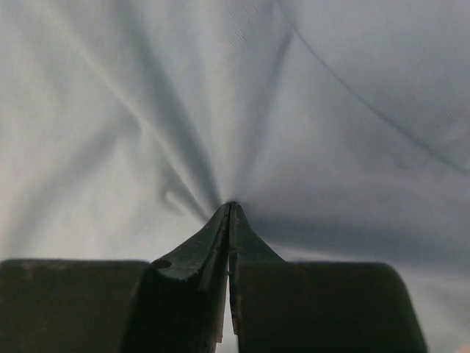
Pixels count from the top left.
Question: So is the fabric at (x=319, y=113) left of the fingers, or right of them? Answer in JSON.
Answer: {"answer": "right"}

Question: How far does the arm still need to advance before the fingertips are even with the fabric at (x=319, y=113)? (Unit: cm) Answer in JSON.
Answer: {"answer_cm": 1.4}

